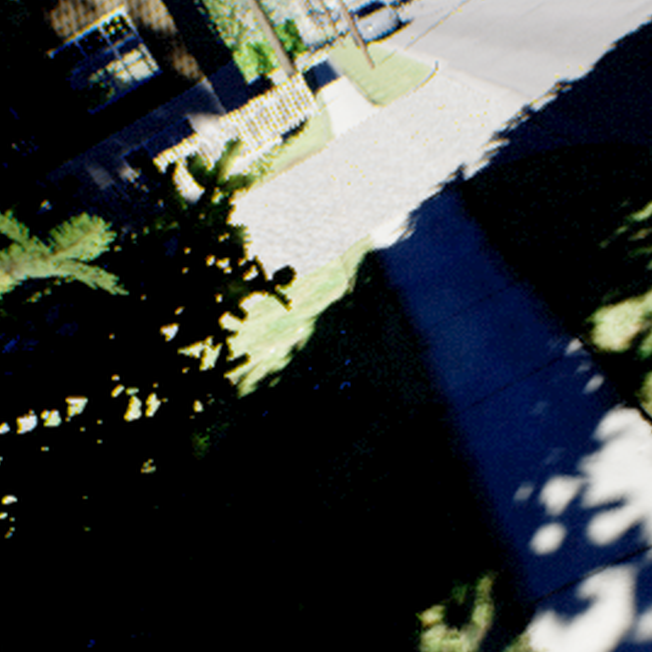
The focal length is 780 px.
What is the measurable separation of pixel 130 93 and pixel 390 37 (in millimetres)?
15359

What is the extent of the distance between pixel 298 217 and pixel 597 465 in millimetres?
11761

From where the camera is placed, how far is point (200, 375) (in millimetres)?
4079

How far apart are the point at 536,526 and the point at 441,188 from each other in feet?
26.7

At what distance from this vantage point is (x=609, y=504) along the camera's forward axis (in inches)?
155

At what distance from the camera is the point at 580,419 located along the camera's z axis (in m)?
4.78

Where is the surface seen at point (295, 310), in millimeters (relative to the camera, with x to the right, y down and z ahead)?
(-322, -122, 10568)

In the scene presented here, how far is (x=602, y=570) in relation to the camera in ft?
11.6

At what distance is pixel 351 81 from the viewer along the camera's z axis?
31.2 meters

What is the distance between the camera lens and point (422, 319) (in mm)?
7670

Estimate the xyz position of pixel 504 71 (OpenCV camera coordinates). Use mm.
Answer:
(3826, -5051, 17176)

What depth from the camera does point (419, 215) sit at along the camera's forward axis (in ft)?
35.8

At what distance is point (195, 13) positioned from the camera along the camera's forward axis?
38166 mm

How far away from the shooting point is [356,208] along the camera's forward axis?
44.9 ft

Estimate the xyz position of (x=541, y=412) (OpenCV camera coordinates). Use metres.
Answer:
(1.46, 0.58, 5.10)
